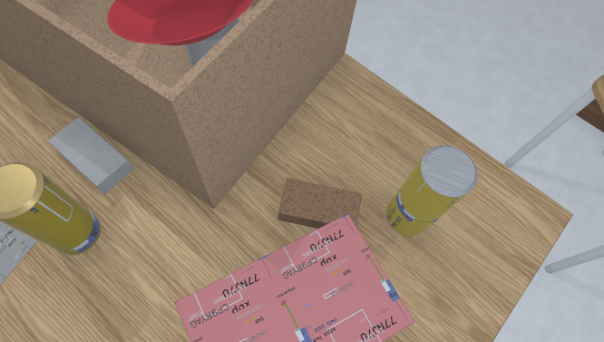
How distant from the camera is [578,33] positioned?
175.9cm

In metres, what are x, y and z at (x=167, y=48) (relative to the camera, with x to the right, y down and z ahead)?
(-0.193, -0.175, 0.579)

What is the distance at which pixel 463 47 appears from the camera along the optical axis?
1684 millimetres

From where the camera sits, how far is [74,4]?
0.60 m

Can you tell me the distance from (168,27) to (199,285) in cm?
29.5

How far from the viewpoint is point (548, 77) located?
1643mm

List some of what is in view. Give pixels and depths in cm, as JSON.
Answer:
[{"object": "block", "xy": [92, 155], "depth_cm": 47.4}, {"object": "can", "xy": [432, 190], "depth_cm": 36.9}]

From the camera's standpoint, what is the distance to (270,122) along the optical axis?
1.592ft

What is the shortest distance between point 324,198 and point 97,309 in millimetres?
276

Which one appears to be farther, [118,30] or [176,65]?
[176,65]

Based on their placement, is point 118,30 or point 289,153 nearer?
point 118,30

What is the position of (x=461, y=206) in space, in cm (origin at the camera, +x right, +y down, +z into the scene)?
(19.8, 4.5, 50.4)

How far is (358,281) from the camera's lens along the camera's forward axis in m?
0.37

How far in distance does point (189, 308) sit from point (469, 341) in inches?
11.85

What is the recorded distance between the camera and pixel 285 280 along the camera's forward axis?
0.36m

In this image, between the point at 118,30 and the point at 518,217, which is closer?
the point at 118,30

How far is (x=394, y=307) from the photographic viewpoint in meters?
0.36

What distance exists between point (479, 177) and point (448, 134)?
0.07 metres
